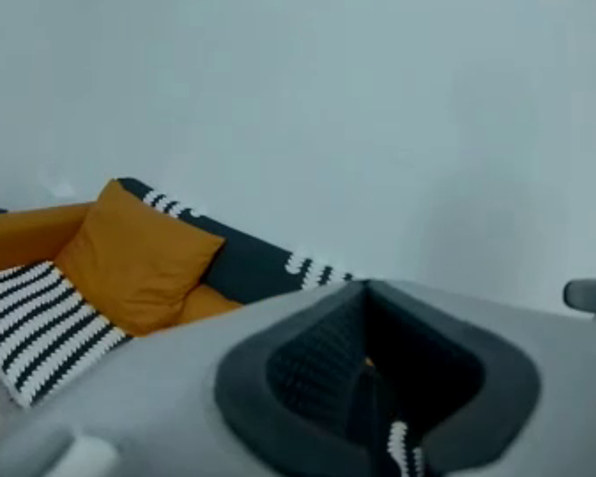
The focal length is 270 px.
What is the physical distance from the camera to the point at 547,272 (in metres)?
0.675

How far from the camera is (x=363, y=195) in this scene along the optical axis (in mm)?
802

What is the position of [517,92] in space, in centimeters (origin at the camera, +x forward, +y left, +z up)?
(55.0, -66.2, 40.5)

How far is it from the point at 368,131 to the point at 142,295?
0.847 m

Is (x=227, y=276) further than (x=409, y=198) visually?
Yes

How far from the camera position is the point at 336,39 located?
2.252ft

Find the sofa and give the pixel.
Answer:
[78, 276]

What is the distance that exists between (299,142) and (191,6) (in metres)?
0.717

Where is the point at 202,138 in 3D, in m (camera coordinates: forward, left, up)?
(0.897, 0.349, 0.333)

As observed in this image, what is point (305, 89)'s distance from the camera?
762mm

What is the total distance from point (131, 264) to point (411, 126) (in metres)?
0.972

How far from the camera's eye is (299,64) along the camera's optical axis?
0.743m

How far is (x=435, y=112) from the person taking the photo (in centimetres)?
66.0

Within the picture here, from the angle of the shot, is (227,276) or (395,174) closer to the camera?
(395,174)

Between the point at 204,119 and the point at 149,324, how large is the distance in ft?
2.223

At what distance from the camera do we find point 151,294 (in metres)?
0.813

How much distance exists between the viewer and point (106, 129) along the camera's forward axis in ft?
3.224
